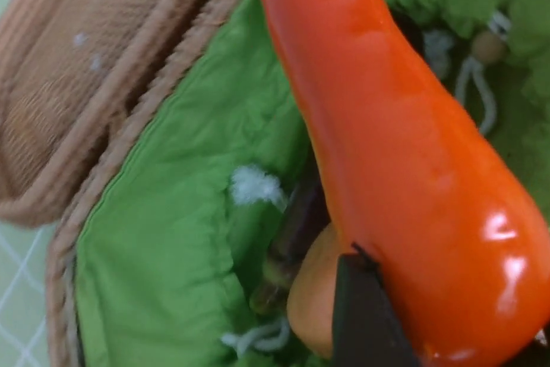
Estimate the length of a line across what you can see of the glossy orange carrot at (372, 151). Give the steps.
True size ≈ 3.1 cm
Edge pixels: (324, 187), (450, 95)
Apparent size = sqrt((450 - 324)^2 + (187 - 95)^2) = 156 px
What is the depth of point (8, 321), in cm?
38.7
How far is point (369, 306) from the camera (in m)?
0.09
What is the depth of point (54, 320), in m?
0.21
